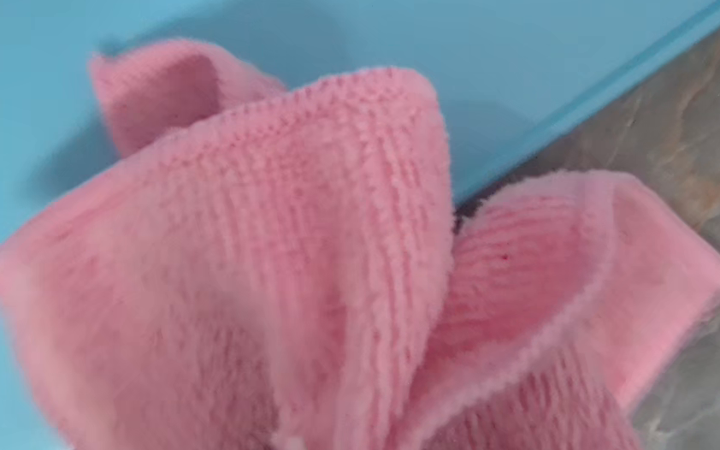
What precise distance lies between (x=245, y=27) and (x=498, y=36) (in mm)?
52

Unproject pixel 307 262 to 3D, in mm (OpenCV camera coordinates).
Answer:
(-8, 5, 85)

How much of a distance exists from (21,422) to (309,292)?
8.0 cm

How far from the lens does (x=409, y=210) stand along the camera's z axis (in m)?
0.082

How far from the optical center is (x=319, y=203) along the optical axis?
8.4 cm

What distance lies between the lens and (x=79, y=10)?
0.108m

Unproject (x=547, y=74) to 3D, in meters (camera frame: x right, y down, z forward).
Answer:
(0.039, -0.030, 0.119)

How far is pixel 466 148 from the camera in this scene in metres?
0.120

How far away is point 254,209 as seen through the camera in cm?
8.6

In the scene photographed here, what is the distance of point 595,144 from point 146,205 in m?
0.091

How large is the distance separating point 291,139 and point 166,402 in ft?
0.155

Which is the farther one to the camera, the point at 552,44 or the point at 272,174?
the point at 552,44

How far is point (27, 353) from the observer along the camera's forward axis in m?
0.101

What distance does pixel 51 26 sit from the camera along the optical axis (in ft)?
0.356

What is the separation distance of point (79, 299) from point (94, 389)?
0.014m

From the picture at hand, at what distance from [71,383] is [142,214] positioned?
1.22 inches

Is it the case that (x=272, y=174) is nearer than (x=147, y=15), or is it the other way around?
(x=272, y=174)

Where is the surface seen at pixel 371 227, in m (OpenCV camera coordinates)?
(0.001, 0.000, 0.081)

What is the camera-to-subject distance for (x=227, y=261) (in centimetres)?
8.9

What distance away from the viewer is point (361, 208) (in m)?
0.082

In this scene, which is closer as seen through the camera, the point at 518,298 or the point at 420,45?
the point at 518,298
